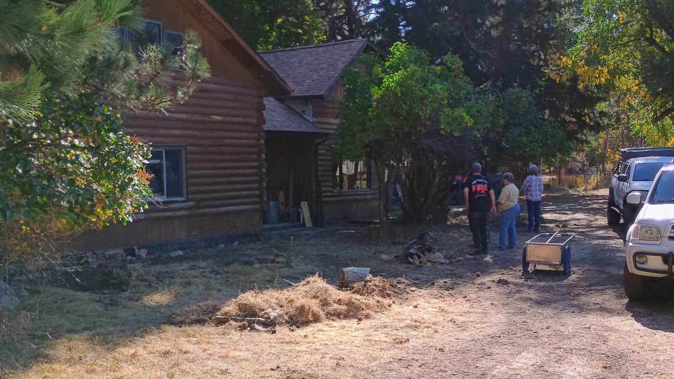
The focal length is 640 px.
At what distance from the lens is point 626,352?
6.44 metres

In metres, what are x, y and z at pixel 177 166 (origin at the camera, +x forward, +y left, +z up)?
(14.85, 3.72, 0.52)

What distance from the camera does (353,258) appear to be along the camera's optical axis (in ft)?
43.2

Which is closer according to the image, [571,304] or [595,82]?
[571,304]

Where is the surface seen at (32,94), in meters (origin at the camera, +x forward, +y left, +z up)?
(4.52, 2.16, 0.67)

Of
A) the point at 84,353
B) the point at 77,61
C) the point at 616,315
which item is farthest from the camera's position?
the point at 616,315

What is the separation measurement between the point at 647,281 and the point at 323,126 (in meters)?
13.6

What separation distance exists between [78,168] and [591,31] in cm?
1999

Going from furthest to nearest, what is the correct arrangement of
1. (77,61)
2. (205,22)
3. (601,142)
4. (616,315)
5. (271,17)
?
1. (601,142)
2. (271,17)
3. (205,22)
4. (616,315)
5. (77,61)

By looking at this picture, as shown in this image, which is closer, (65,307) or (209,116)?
(65,307)

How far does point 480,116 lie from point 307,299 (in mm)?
9220

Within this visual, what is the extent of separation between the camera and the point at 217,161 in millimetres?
15672

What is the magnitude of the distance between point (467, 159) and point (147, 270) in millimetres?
8709

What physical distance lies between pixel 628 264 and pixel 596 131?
2391cm

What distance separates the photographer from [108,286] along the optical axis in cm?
1039

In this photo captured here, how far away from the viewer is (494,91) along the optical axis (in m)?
26.4

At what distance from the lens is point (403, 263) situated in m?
12.4

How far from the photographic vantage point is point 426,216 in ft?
58.7

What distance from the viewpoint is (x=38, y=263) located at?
6875 millimetres

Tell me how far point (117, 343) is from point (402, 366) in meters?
3.14

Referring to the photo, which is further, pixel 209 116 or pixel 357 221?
pixel 357 221

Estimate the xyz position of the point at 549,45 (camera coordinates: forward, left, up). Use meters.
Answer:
(28.41, -9.46, 6.42)

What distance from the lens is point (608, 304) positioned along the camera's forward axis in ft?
28.5
